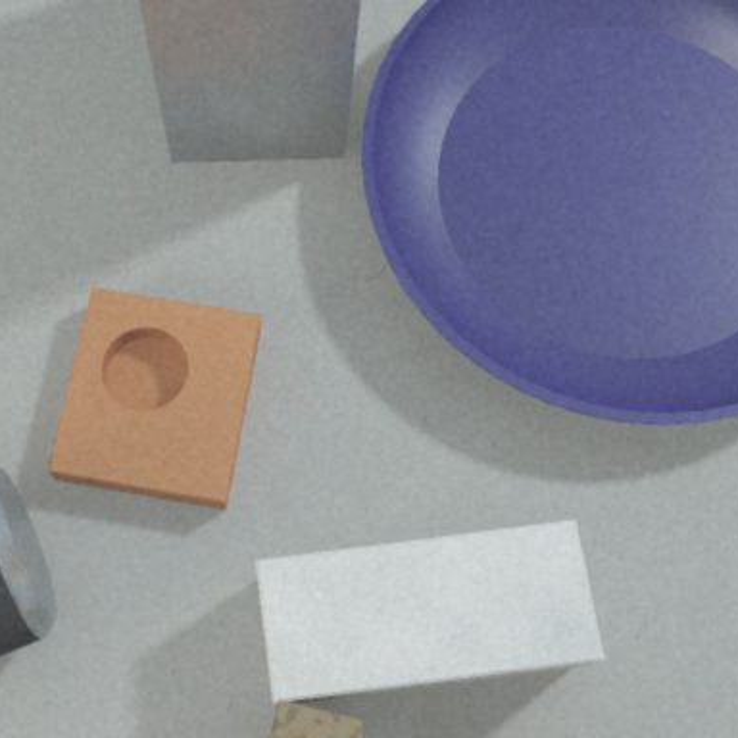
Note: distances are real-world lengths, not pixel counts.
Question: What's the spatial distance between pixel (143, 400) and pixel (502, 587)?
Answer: 0.124 m

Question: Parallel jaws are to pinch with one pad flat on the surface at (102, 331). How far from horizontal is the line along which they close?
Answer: 89°

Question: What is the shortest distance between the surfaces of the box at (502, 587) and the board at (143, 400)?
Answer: 0.023 m

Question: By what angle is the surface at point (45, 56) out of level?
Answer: 0°

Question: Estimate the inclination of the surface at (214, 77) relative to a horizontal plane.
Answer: 90°

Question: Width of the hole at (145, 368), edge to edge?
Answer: 0.027 m

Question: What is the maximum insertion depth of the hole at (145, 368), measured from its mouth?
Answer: 0.010 m

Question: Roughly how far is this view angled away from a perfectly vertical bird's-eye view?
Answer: 18°

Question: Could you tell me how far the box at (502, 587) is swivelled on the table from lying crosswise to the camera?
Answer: 9°

